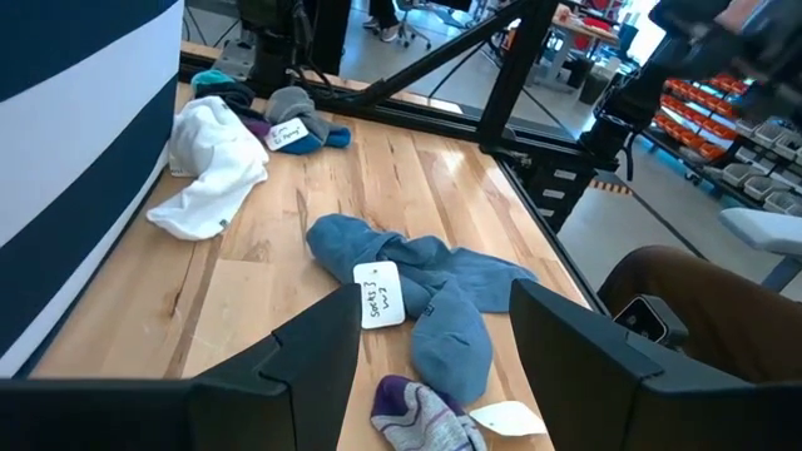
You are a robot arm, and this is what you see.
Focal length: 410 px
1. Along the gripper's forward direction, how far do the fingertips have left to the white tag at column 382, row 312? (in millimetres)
178 millimetres
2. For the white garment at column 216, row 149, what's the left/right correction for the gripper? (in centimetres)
Left by 18.9 centimetres
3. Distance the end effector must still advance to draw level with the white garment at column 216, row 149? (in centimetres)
28.8 centimetres
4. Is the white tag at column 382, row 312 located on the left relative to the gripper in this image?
Yes
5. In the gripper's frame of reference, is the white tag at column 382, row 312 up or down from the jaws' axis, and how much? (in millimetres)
Down by 113 millimetres
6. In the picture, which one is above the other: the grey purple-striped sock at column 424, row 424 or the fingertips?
The fingertips
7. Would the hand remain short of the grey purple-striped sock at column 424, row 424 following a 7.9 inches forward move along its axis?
No
